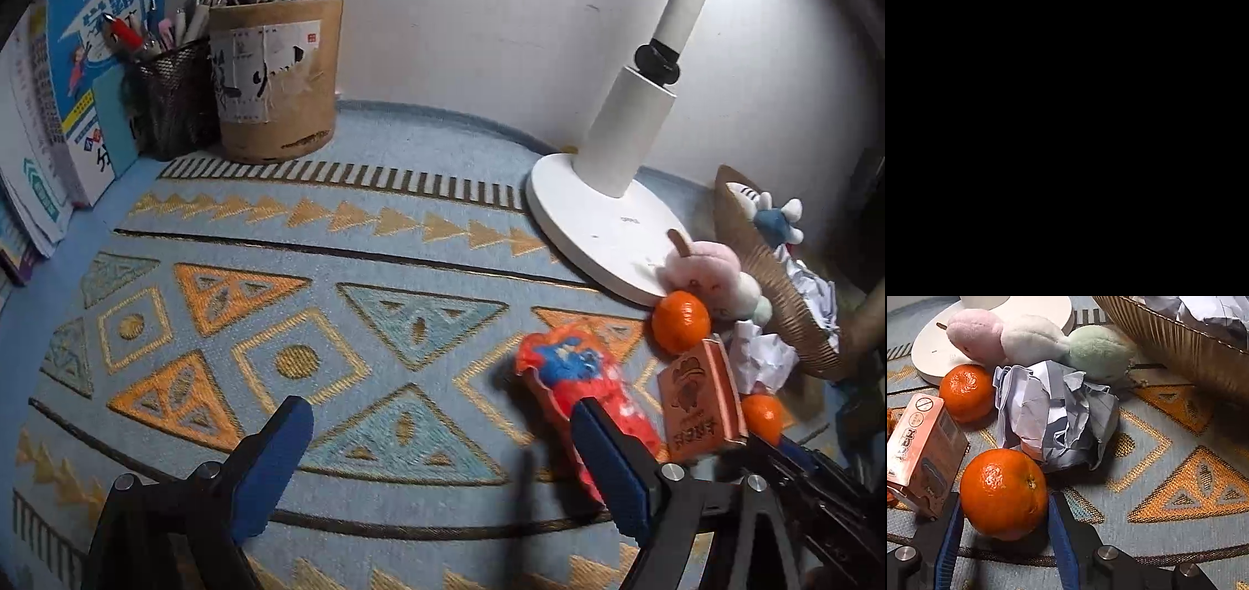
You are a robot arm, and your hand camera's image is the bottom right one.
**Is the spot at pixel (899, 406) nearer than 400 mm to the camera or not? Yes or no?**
yes

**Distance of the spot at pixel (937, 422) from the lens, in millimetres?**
I'd estimate 131 mm.

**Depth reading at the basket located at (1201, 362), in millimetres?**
It's 107 mm away.

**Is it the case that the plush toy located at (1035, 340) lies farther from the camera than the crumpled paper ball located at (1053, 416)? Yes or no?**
yes

